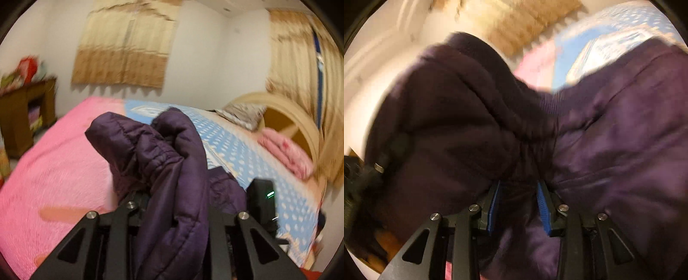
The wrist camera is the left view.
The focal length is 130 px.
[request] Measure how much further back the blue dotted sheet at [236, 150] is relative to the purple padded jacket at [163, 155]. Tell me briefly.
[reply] 0.573 meters, approximately.
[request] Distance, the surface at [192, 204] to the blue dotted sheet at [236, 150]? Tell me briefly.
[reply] 0.706 meters
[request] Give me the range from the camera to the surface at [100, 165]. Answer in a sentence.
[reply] The depth is 0.352 meters.
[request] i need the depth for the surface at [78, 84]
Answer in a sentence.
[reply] I'd estimate 1.520 meters.
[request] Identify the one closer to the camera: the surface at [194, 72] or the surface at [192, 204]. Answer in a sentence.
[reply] The nearer one is the surface at [192, 204].
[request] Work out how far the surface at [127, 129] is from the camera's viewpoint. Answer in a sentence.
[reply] The camera is 0.104 meters from the surface at [127, 129].
